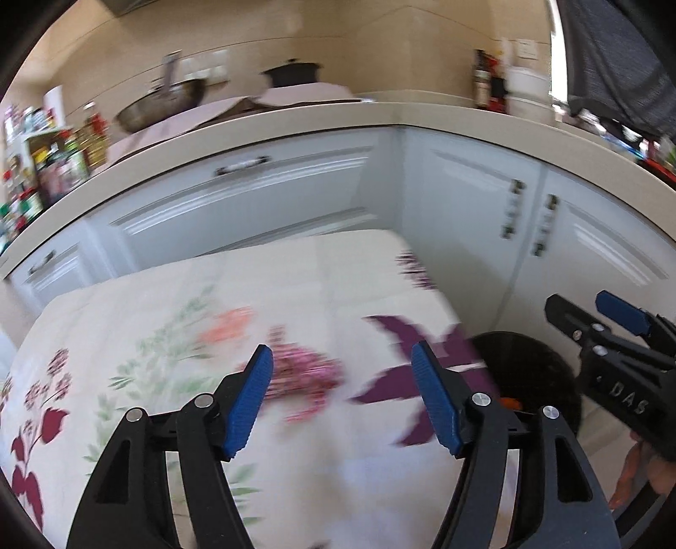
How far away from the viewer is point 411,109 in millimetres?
510

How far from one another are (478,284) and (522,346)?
8.21 inches

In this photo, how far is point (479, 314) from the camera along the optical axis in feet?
1.946

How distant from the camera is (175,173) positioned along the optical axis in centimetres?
42.5

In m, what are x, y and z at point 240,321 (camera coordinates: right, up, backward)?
(-0.099, -0.037, -0.238)

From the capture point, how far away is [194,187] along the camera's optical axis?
1.531 ft

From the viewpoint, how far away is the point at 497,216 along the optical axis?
45.1 cm

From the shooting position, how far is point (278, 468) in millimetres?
132

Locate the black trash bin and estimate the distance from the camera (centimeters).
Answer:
[532, 368], 38.5 centimeters

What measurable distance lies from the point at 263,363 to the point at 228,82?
44.27 inches

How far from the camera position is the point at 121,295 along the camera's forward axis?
289mm

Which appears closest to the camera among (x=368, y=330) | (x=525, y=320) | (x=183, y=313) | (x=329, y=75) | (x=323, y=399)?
(x=323, y=399)

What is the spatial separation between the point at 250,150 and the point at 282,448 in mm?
537

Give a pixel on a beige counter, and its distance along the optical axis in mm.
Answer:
[380,118], 544 mm

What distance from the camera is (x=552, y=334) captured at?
1.279 feet

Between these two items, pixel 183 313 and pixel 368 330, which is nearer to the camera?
pixel 368 330

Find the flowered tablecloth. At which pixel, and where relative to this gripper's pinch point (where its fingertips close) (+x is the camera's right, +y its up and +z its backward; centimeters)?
(169, 321), offset (-19.2, -0.8, -11.2)

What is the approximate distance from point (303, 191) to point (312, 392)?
52.0 centimetres

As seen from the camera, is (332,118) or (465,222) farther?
(465,222)

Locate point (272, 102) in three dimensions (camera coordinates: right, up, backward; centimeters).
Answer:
(-15.7, 41.5, -47.3)

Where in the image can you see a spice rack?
(47, 169)

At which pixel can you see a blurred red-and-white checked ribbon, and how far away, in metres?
(304, 376), 0.162 metres
